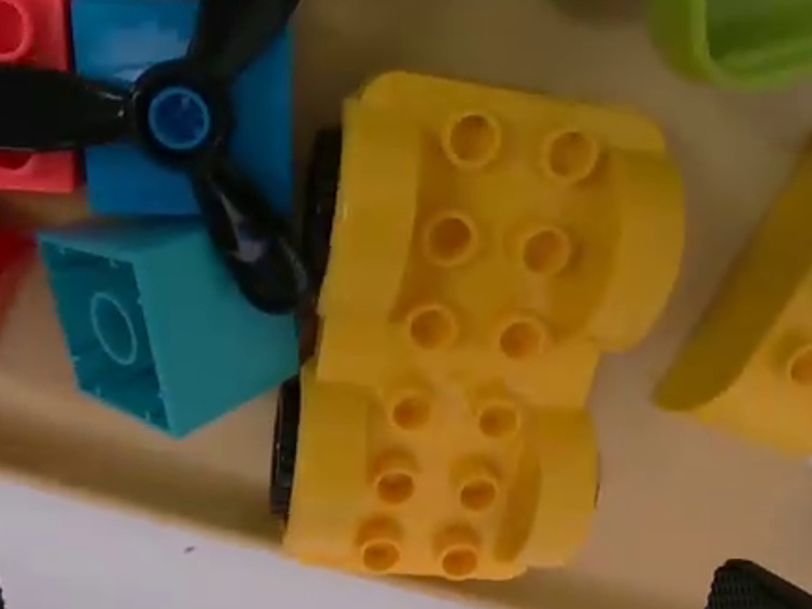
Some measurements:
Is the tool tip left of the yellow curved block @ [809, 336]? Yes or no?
Yes
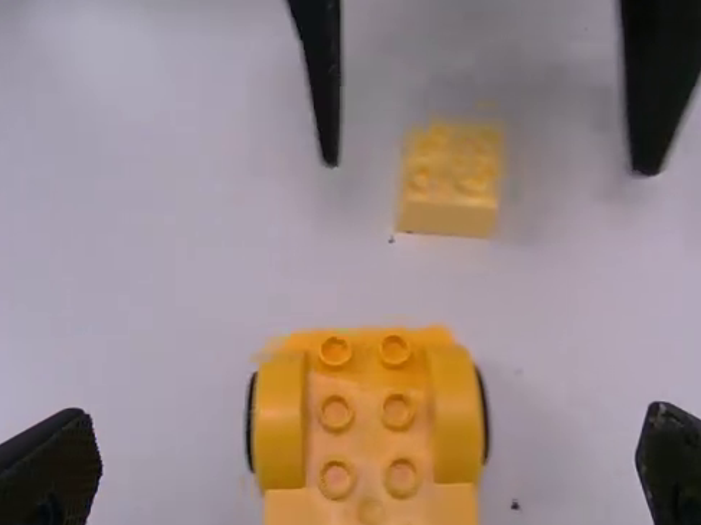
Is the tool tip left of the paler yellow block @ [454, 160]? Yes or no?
Yes
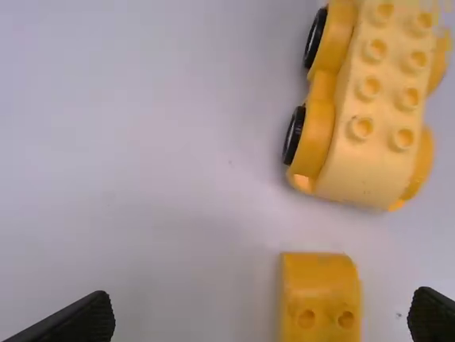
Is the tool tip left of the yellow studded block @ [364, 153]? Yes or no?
Yes
